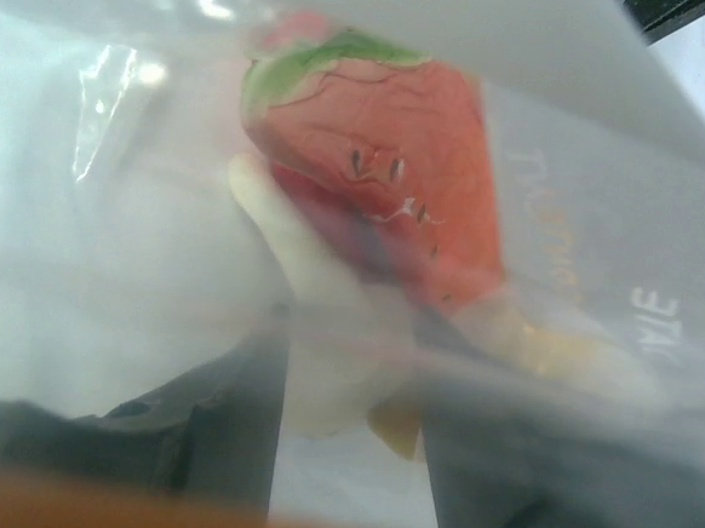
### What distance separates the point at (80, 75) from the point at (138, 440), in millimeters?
123 millimeters

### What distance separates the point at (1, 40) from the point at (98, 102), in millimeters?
25 millimeters

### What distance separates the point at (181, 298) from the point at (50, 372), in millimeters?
40 millimeters

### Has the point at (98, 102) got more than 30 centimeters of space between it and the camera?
No

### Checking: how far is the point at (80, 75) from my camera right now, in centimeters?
13.0 centimeters

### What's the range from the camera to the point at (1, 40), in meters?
0.121 meters

